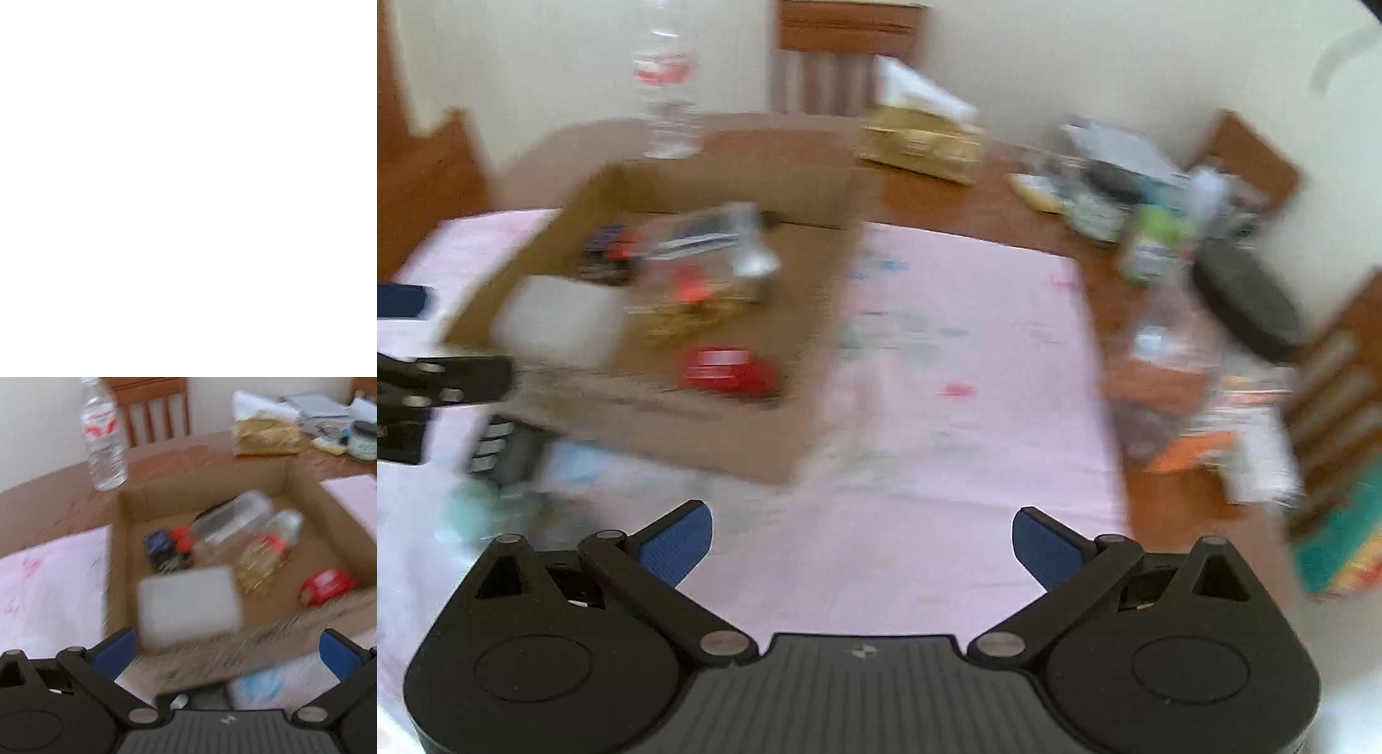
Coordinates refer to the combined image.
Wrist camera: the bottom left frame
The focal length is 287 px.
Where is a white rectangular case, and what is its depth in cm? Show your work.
Pixel: (189, 604)
Edge pixels: (138, 615), (240, 598)
Apparent size = sqrt((240 - 138)^2 + (615 - 598)^2) = 103 px
True size: about 8.7 cm
Depth = focal length * true size / apparent size = 287 * 8.7 / 103 = 24.2 cm
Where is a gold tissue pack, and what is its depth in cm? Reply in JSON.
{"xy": [266, 435], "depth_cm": 51.8}
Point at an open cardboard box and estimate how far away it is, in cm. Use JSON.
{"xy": [358, 609], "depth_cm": 21.9}
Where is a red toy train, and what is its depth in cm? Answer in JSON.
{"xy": [325, 585], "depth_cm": 26.1}
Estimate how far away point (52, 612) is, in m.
0.293
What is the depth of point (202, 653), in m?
0.191
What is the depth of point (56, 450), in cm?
105.0
